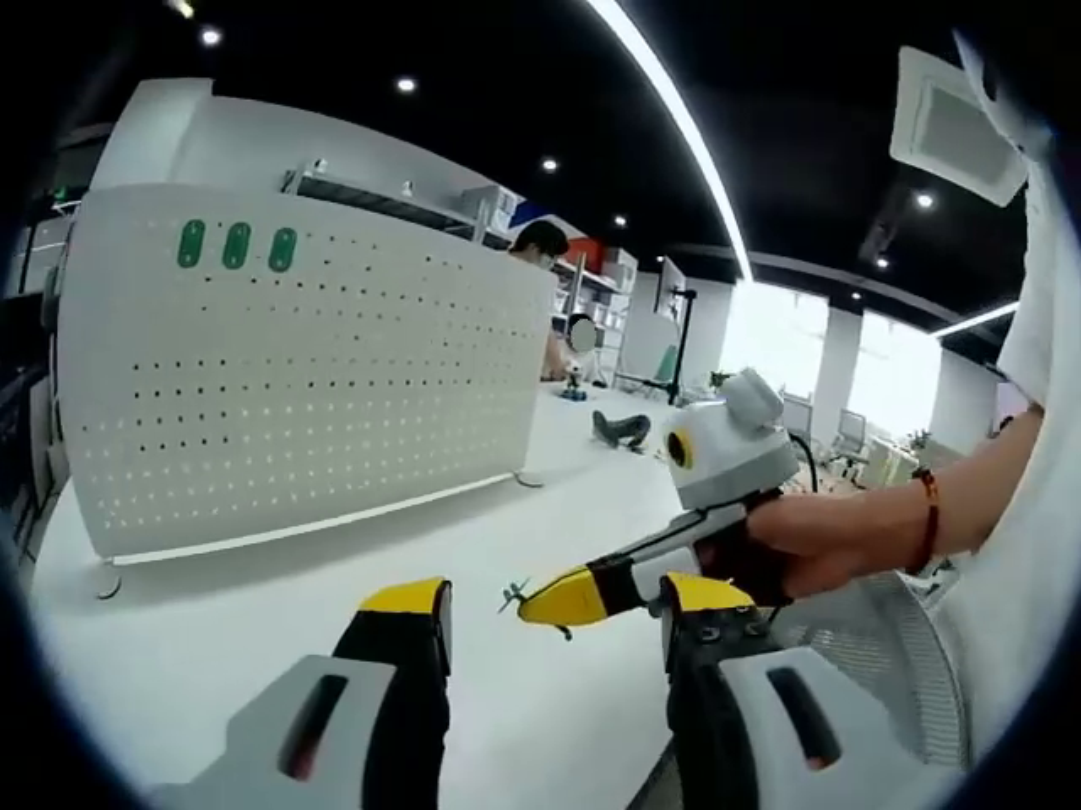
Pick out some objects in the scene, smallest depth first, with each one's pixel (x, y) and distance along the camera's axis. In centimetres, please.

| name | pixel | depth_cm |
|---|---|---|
| small dark green object | [282, 248] | 24.7 |
| black curved object | [635, 429] | 100.2 |
| metal shelf | [313, 186] | 151.8 |
| white storage box | [500, 203] | 269.3 |
| gray mesh chair | [798, 412] | 318.7 |
| gray mesh chair | [848, 446] | 326.9 |

